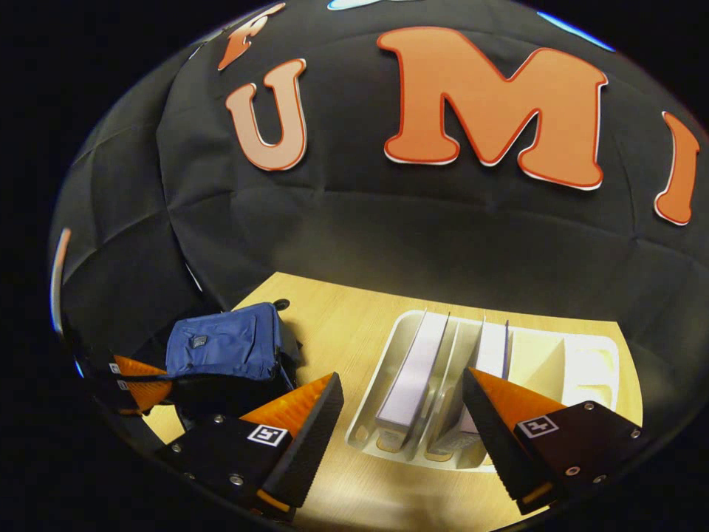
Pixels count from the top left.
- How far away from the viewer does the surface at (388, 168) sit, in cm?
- That's 40.2 cm.
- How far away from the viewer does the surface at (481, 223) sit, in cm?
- That's 38.9 cm.
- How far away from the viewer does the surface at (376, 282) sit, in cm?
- That's 64.9 cm.
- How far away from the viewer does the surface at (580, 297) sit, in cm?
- That's 35.9 cm.
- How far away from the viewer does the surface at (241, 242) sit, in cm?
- That's 78.9 cm.
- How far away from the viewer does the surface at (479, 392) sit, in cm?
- That's 10.4 cm.
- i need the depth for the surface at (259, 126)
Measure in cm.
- 45.8 cm from the camera.
